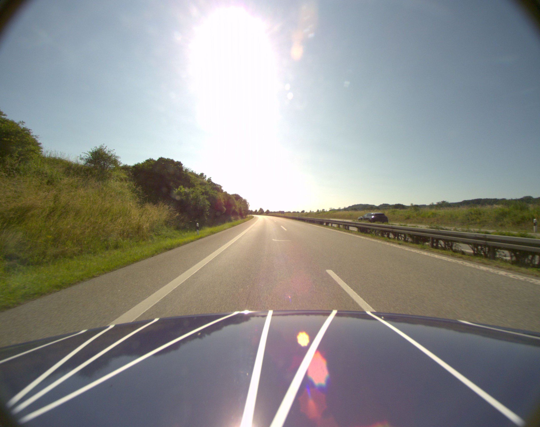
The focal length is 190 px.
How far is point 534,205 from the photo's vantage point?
19.6 metres

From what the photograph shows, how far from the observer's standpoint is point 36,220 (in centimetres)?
838

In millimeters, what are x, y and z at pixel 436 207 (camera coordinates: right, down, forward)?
(26938, -1258, 30822)

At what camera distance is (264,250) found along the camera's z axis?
869 centimetres

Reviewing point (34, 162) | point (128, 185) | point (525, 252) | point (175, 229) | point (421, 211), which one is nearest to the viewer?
point (525, 252)

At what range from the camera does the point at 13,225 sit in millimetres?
7261

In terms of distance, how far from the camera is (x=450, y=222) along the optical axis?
23998 mm

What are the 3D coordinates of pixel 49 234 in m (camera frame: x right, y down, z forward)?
(-9.73, 0.81, 8.34)

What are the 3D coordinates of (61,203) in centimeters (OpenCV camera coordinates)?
(-1120, -66, 1016)

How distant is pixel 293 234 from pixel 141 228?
1077cm

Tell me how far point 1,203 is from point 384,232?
17005 millimetres

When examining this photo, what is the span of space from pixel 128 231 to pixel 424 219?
36.3 meters

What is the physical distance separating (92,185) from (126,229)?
5.57m

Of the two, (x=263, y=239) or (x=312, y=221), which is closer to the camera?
(x=263, y=239)

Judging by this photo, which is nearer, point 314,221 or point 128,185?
point 128,185

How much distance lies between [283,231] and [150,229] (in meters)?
10.5

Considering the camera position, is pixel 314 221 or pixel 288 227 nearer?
pixel 288 227

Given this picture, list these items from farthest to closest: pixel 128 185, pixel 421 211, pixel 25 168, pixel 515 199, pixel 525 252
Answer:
pixel 421 211 → pixel 515 199 → pixel 128 185 → pixel 25 168 → pixel 525 252

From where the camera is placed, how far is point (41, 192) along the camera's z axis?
1042 centimetres

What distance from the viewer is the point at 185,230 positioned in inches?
715

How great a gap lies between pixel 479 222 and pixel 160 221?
1292 inches

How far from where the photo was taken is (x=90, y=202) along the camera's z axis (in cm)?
1107

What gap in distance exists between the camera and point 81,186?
13.1 metres
